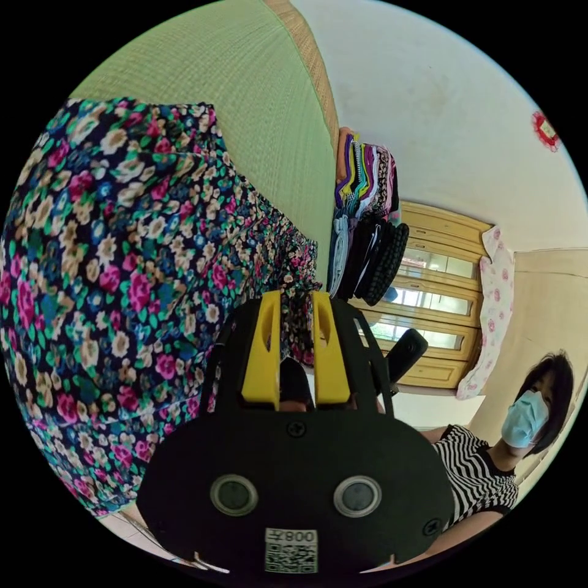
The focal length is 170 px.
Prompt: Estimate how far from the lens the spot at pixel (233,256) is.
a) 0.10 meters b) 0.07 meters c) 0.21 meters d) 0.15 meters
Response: d) 0.15 meters

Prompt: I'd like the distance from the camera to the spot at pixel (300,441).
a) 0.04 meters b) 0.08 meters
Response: a) 0.04 meters

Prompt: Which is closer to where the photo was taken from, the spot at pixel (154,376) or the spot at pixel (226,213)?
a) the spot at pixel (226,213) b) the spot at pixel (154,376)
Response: b) the spot at pixel (154,376)

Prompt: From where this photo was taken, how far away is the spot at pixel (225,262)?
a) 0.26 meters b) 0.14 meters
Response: b) 0.14 meters

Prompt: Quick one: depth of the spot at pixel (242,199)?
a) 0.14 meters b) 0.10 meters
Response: a) 0.14 meters

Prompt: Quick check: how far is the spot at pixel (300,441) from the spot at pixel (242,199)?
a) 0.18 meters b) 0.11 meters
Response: a) 0.18 meters

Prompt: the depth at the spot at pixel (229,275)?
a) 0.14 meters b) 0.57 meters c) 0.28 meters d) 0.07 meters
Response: a) 0.14 meters

